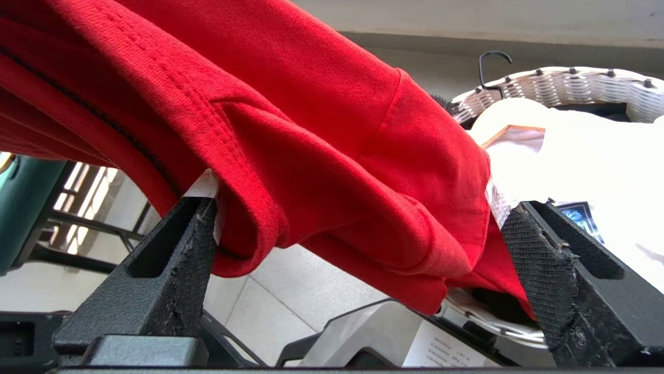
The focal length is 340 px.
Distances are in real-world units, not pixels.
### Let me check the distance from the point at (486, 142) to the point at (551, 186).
0.106 m

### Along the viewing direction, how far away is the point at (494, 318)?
0.450 m

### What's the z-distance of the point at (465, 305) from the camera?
0.464 m

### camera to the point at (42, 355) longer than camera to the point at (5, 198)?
no

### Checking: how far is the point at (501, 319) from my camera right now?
0.449 m

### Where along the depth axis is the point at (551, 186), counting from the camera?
0.425 m

